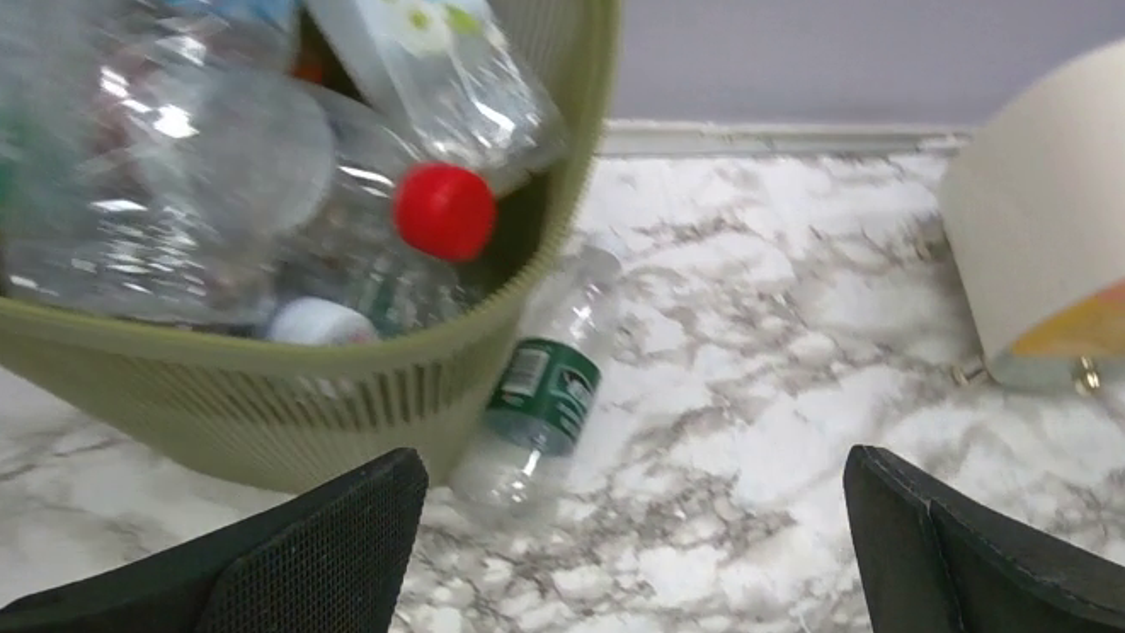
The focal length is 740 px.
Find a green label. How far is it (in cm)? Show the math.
Location: (548, 382)
Endpoints: (535, 417), (567, 346)
Apparent size = √((567 − 535)² + (417 − 346)²) = 78 px
Physical size ≈ 5.2 cm
Depth = focal length × physical size / apparent size = 740 × 5.2 / 78 = 49.3 cm
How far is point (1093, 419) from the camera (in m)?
0.670
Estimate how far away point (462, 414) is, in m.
0.336
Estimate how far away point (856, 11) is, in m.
0.586
